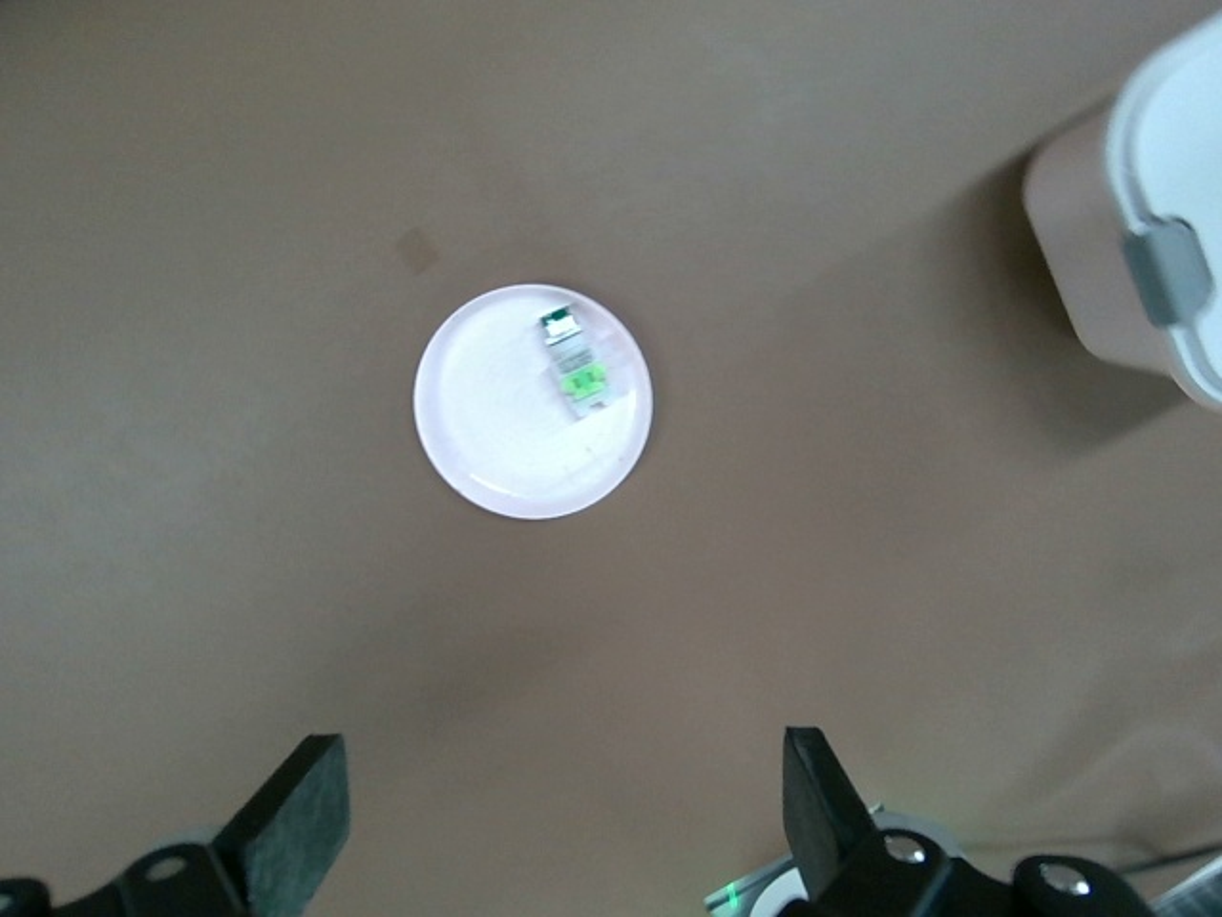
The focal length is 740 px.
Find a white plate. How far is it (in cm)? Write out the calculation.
Location: (518, 449)
Edge pixels: (449, 486), (618, 317)
Apparent size = √((618 − 449)² + (486 − 317)²) = 239 px
Real size ≈ 19.0 cm
Distance = focal length × real size / apparent size = 740 × 19.0 / 239 = 58.8 cm
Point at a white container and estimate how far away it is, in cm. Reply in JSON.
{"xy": [1137, 249], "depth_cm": 44.5}
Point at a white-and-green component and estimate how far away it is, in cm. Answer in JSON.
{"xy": [573, 362], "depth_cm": 56.4}
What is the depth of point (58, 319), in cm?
56.0
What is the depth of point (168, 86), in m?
0.532
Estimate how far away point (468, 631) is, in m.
0.634
